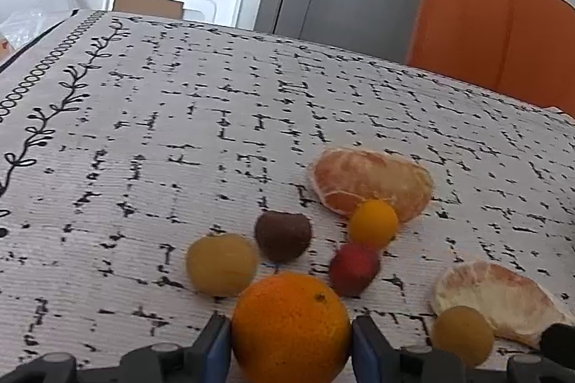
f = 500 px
Operator: If a tool sweeps the yellowish round fruit at (374, 223) rightward in the camera image, does the yellowish round fruit at (374, 223) get closer to the dark fruit at (285, 235)?
Robot: No
Operator: Measured horizontally, which is nearer the left border of the photo: the dark fruit at (285, 235) or the yellowish round fruit at (374, 223)?
Robot: The dark fruit
Operator: Which of the small orange fruit at (289, 322) or the dark fruit at (285, 235) leaves more empty space between itself and the top of the image?
Robot: The small orange fruit
